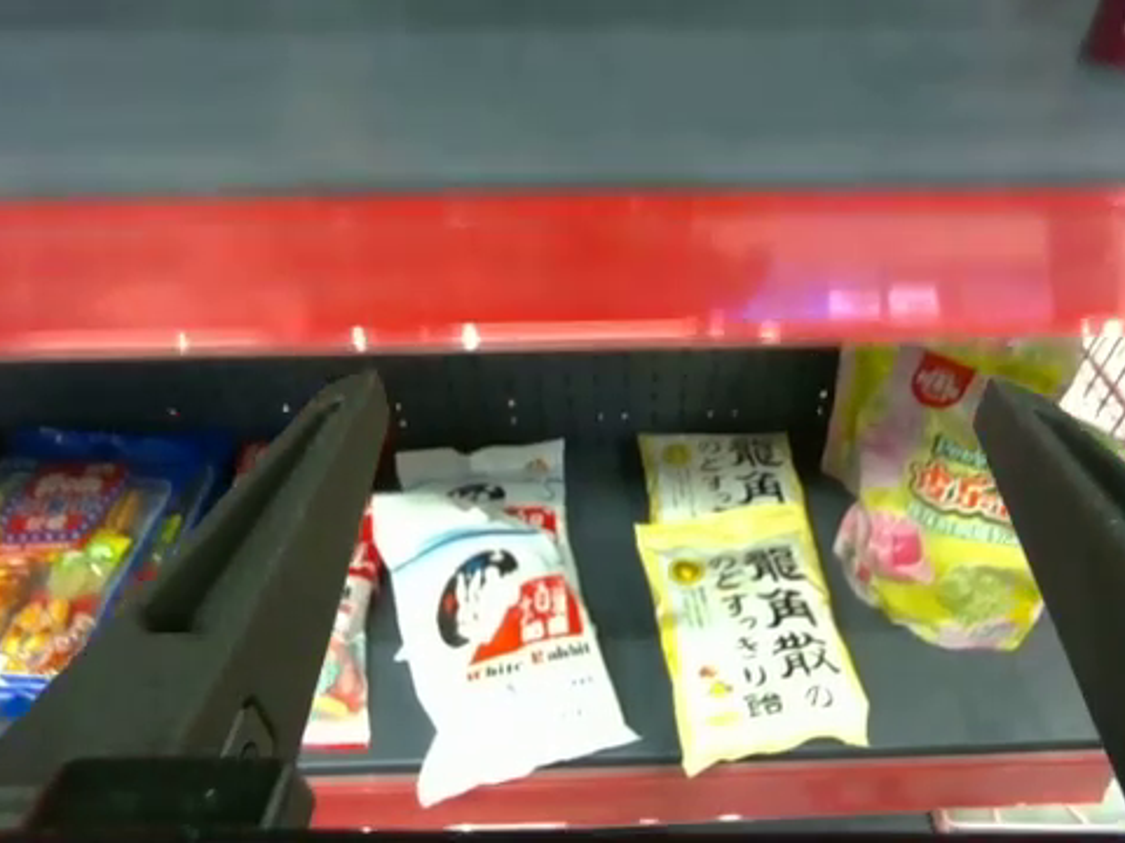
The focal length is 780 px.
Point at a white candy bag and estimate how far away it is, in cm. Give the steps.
Location: (514, 687)
Opposite edges: (443, 494), (529, 774)
Size in pixels = sqrt((529 - 443)^2 + (774 - 494)^2) = 293 px
Actual size: about 19.4 cm
Distance = focal length * actual size / size in pixels = 780 * 19.4 / 293 = 51.6 cm
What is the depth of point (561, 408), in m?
0.651
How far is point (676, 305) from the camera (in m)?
0.202
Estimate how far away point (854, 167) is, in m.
0.198
